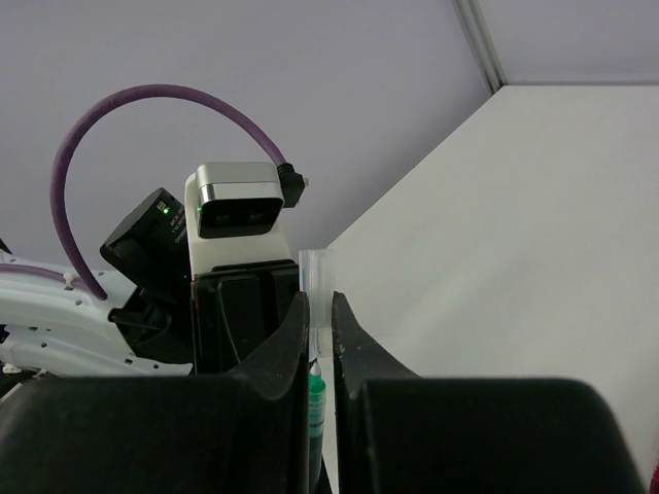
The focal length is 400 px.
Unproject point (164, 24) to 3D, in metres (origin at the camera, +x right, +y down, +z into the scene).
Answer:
(-0.245, -0.336, 0.597)

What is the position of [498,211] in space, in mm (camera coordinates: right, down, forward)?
(247, -53, 579)

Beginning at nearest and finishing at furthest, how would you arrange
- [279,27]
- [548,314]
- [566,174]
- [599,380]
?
[599,380] → [548,314] → [566,174] → [279,27]

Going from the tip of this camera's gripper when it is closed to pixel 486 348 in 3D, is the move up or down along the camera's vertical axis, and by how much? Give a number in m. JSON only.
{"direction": "down", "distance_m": 0.091}

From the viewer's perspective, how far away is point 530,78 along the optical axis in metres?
0.780

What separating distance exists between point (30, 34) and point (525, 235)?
715 millimetres

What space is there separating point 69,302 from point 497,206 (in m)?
0.541

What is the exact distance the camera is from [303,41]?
2.253 ft

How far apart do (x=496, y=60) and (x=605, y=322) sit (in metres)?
0.634

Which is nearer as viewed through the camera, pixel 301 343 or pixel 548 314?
pixel 301 343

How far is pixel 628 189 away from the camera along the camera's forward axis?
48.0cm

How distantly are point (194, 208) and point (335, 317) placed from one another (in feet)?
0.409

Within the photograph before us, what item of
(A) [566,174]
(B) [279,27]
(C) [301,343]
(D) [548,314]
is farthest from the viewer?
(B) [279,27]

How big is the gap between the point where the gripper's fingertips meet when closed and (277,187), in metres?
0.081

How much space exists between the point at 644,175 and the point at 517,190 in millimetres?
148

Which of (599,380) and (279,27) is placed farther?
(279,27)

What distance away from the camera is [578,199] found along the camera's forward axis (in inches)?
20.19

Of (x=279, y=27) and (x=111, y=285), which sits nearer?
(x=111, y=285)

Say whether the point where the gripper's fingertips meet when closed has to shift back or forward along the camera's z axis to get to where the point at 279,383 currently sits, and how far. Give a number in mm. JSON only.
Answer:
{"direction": "back", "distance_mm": 77}

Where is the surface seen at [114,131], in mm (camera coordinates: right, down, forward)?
(-330, -181, 619)

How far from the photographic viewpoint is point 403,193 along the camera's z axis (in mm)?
753

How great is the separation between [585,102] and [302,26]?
1.570 ft

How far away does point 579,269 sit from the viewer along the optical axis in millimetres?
446

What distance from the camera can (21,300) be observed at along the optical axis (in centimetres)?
34.8

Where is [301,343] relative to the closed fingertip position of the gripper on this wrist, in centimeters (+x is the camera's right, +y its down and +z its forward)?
(-0.5, 0.2, -5.1)

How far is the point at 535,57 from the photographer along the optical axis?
0.737 metres

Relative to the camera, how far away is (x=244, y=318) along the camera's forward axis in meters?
0.206
